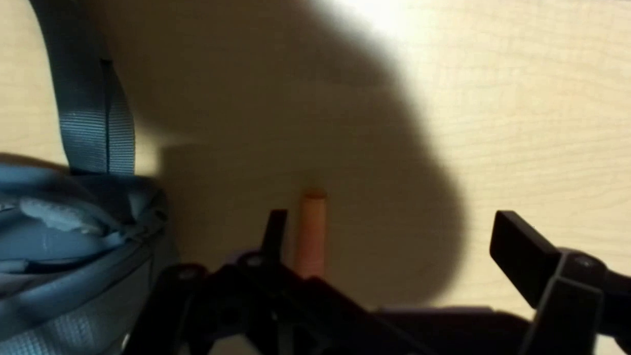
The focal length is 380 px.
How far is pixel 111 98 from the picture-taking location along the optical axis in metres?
0.248

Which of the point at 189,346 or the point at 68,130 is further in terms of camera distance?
the point at 68,130

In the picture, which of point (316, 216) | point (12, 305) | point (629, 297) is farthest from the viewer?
point (316, 216)

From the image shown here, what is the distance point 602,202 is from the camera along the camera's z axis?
0.305 m

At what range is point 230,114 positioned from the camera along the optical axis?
10.65 inches

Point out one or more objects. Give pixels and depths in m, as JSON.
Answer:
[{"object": "tabletop", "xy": [541, 124], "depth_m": 0.289}, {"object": "blue bag", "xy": [100, 298], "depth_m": 0.166}, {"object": "orange stick", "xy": [313, 231], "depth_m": 0.284}]

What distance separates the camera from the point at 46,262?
26.3 cm

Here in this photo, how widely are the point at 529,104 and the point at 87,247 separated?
0.339 metres

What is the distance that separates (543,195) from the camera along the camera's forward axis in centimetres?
30.0

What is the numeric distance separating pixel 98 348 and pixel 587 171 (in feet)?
1.147

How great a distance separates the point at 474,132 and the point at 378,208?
0.093 metres

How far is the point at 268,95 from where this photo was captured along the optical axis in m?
0.270

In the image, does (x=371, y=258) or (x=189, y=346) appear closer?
(x=189, y=346)

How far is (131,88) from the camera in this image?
10.34 inches

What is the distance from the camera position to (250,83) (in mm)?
268

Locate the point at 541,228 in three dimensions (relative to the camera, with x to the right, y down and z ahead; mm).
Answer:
(185, 42, 306)

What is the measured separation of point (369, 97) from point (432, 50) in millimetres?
56

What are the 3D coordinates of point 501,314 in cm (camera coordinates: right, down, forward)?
(4.7, 3.5, 9.5)
